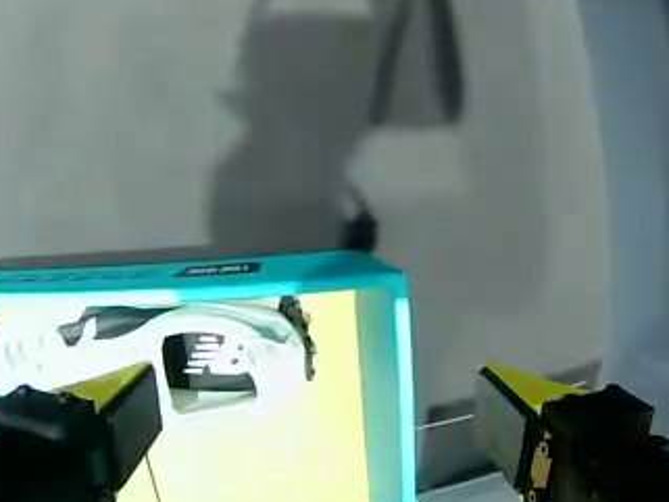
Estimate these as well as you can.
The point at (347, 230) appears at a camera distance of 37.4 centimetres.
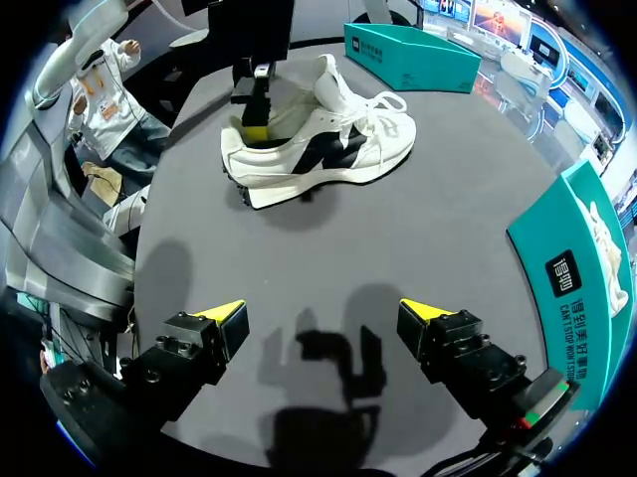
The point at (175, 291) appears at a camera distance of 23.8 centimetres.
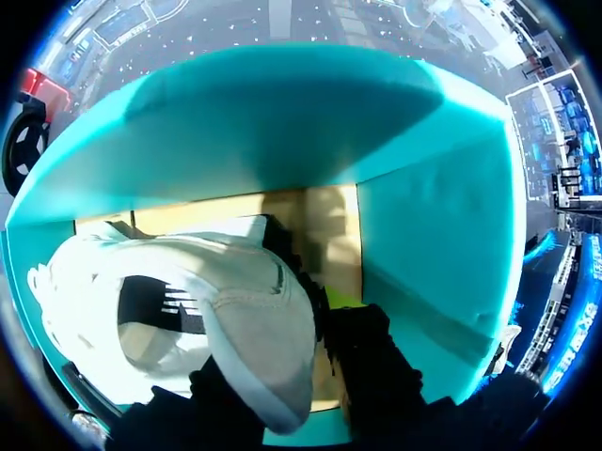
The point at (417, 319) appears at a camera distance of 8.6 centimetres.
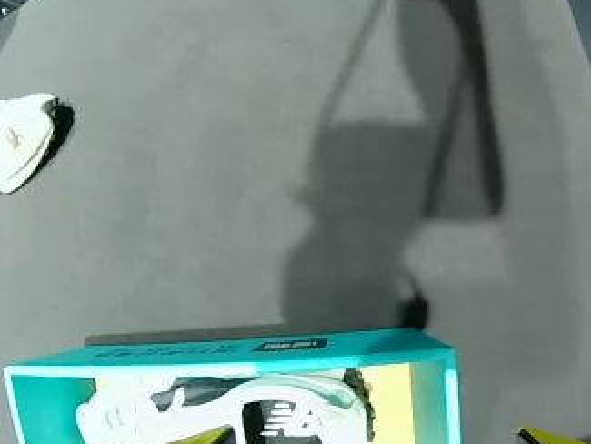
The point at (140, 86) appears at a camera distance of 43.4 centimetres.
